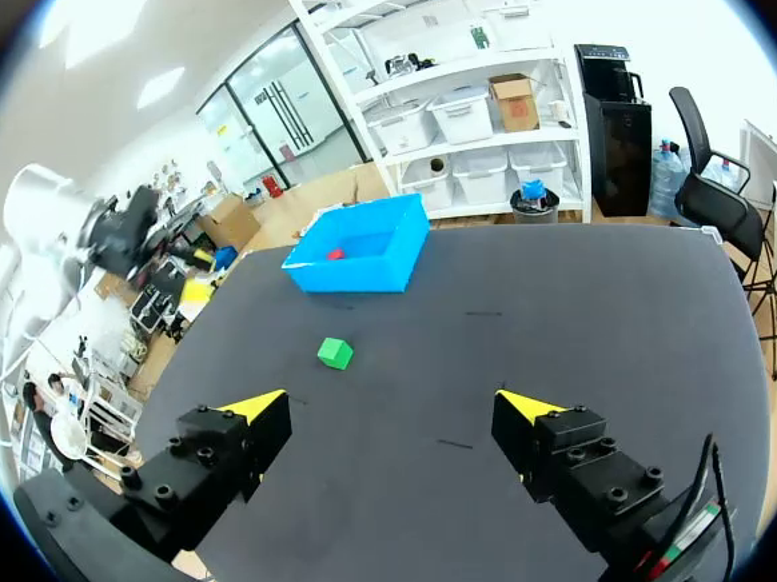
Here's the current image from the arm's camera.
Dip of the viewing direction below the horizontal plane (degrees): 39
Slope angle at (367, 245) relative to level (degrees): 2
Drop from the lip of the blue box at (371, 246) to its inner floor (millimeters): 70
